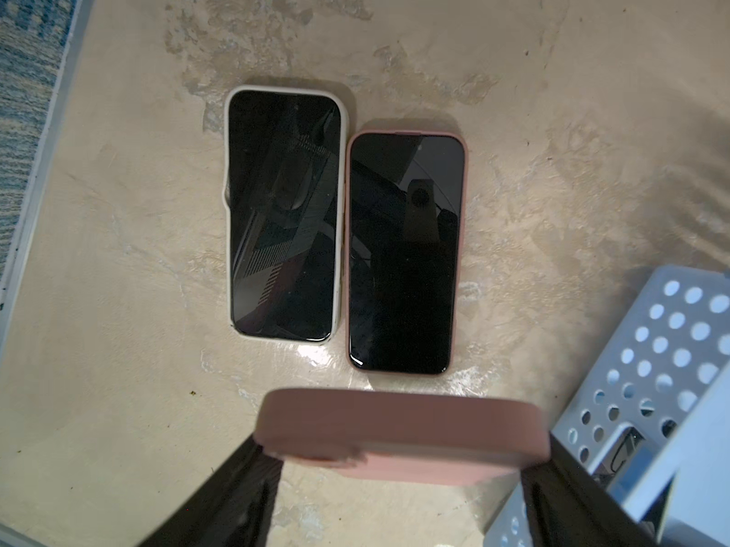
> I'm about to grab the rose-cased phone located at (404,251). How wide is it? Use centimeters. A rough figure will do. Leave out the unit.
7
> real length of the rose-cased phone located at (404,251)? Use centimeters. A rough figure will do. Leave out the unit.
14
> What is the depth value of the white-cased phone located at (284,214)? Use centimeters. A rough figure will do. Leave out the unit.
19
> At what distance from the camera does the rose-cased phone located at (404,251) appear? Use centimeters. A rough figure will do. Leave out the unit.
19
